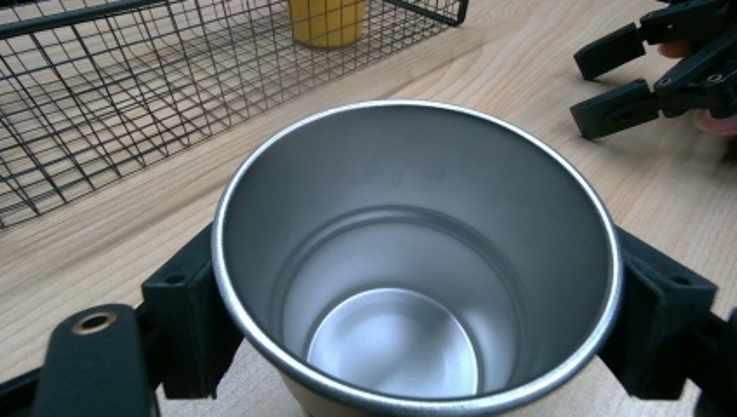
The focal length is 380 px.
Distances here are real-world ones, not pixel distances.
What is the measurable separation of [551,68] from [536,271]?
0.27m

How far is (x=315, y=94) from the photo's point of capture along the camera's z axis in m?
0.26

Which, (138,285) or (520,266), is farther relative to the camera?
(138,285)

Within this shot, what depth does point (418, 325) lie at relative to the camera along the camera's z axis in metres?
0.13

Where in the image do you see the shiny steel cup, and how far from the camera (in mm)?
(418,261), 129 mm

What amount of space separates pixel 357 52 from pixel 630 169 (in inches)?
8.29

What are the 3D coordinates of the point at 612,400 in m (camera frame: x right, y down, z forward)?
(0.086, 0.067, 0.131)

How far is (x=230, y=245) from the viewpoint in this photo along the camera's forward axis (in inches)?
2.50

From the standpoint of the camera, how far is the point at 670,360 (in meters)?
0.06

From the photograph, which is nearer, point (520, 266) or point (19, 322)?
point (520, 266)

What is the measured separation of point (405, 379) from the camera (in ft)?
0.39

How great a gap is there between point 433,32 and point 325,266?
0.960 ft

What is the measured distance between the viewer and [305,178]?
8.9 cm

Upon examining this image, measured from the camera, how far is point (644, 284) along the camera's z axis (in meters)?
0.06

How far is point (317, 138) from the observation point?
86 mm

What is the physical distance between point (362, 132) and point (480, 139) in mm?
28

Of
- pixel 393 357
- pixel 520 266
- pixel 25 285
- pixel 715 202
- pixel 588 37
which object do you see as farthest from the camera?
pixel 588 37

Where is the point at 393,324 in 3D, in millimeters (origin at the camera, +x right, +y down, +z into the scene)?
(9, 42, 136)
